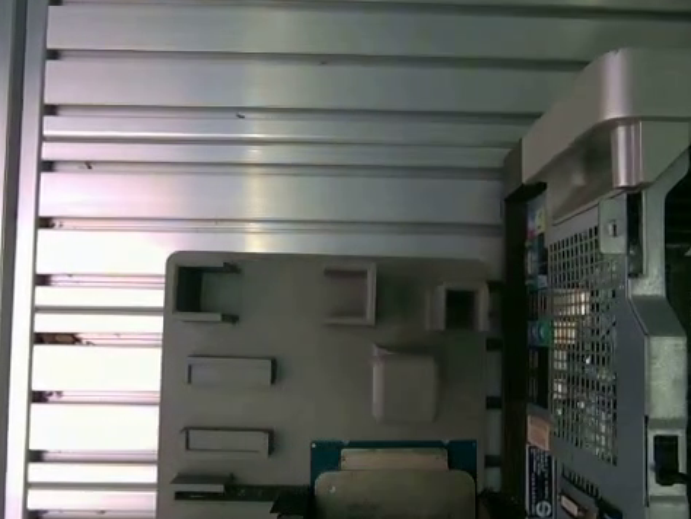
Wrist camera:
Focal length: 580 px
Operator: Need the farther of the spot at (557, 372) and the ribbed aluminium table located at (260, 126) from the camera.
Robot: The ribbed aluminium table located at (260, 126).
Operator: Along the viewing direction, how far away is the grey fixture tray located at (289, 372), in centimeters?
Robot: Around 38.4 cm.
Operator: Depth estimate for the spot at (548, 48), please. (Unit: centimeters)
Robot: Around 41.4 cm.
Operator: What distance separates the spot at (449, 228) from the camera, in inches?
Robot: Around 15.8 in.
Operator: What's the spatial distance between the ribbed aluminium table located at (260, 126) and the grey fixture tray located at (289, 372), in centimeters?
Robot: Around 17.2 cm.
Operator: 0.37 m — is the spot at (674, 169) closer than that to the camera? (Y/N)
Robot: Y.
